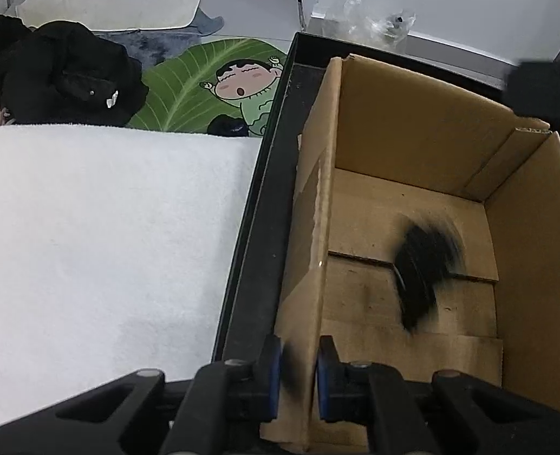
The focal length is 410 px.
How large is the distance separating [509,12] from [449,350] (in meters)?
1.296

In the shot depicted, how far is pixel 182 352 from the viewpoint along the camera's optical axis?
21.7 centimetres

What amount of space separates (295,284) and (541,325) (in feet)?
0.493

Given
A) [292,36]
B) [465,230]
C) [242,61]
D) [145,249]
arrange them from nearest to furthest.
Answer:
[145,249]
[465,230]
[242,61]
[292,36]

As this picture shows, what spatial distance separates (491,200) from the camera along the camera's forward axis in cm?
27.6

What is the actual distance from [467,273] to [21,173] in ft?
1.086

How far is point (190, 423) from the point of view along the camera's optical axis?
0.231 ft

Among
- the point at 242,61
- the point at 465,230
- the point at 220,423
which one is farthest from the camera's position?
the point at 242,61

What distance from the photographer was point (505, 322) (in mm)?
233

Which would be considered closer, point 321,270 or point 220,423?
point 220,423

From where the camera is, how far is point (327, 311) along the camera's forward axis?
230 mm

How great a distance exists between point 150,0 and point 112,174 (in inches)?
46.88

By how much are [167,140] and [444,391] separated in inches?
10.43

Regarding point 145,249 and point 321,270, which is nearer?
point 321,270

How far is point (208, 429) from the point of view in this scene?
6.9cm

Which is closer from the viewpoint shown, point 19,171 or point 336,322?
point 336,322

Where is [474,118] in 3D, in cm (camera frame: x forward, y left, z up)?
(22.2, -11.9, 6.9)

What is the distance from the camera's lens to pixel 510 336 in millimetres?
222

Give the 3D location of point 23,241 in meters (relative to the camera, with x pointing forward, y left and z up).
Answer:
(0.233, 0.174, -0.007)

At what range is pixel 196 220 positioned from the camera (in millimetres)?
259

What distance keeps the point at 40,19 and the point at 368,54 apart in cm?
129.7

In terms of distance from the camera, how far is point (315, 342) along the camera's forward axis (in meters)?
0.132

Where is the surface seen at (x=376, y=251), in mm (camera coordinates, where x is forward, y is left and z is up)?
(253, -62, -15)
